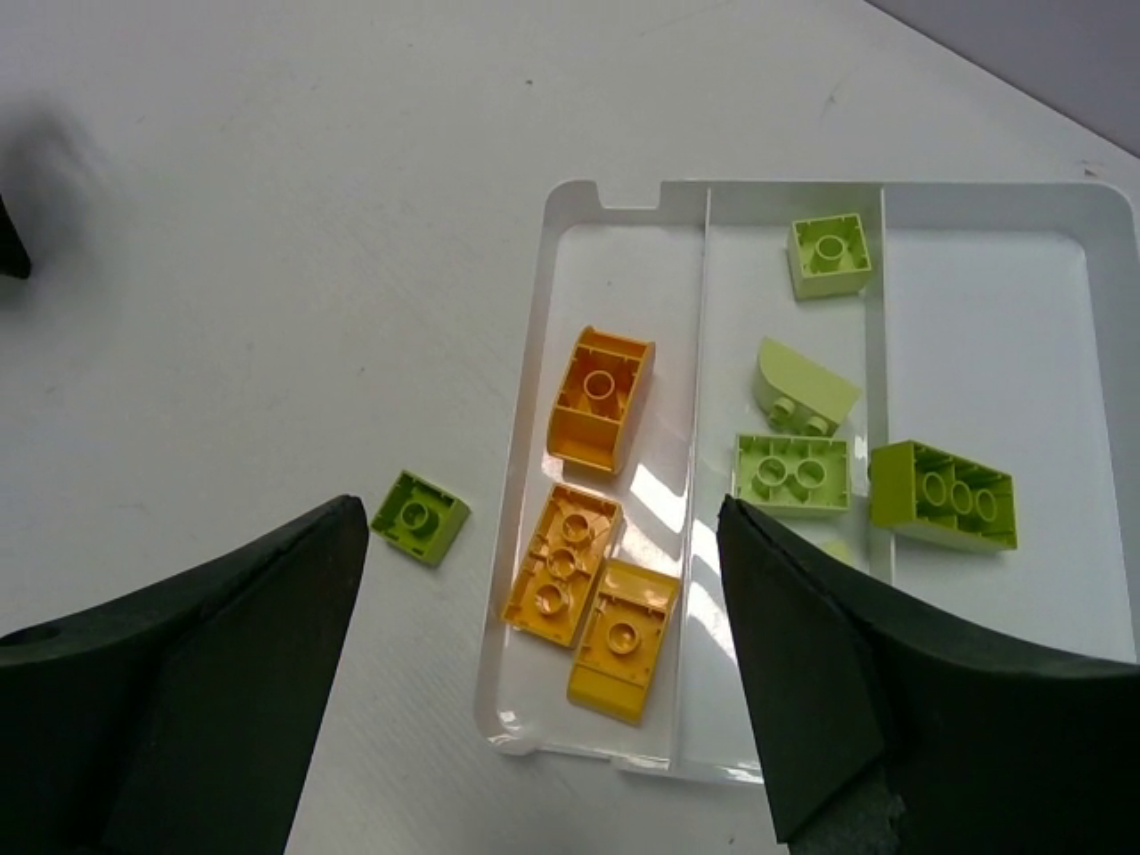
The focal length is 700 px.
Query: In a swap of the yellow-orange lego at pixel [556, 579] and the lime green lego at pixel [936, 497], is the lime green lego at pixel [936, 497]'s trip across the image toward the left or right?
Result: left
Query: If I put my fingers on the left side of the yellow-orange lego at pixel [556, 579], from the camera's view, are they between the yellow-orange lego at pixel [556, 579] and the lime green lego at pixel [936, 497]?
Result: no
